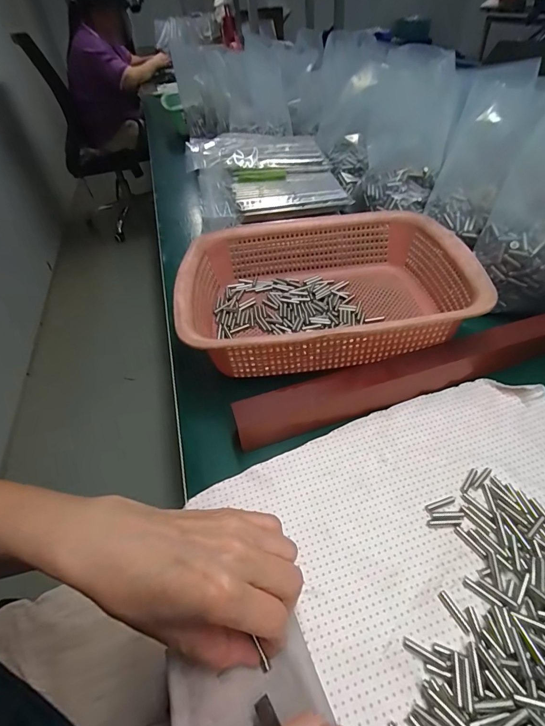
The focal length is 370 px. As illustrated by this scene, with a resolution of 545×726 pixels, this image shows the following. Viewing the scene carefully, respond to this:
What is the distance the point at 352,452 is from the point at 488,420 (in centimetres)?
12.9

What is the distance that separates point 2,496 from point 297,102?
29.42 inches

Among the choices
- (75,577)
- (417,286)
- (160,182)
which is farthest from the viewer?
(160,182)

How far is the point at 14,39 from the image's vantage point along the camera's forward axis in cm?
128.0

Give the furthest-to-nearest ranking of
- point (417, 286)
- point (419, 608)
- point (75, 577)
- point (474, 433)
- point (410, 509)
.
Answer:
point (417, 286) > point (474, 433) > point (410, 509) > point (419, 608) > point (75, 577)

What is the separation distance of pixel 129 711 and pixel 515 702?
29.6 cm

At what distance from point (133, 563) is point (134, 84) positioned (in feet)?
6.909

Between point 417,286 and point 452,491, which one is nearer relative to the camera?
point 452,491

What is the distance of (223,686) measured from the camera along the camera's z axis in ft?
0.700

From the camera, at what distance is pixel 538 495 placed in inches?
10.84

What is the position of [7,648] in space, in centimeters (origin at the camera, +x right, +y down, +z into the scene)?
(-22.8, 24.6, 34.3)

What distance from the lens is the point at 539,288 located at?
37.1cm

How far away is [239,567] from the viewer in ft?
0.641

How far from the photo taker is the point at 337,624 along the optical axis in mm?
231

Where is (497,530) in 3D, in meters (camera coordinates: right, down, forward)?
(0.158, 0.116, 0.257)

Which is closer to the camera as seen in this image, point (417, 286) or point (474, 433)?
point (474, 433)

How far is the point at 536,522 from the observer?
0.834 feet

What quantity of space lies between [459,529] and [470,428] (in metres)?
0.095

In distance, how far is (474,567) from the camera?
24.6 centimetres

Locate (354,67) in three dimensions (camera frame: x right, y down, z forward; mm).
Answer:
(151, -540, 637)

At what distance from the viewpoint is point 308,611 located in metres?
0.236

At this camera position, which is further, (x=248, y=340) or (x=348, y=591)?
(x=248, y=340)

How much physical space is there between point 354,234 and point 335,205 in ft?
0.146
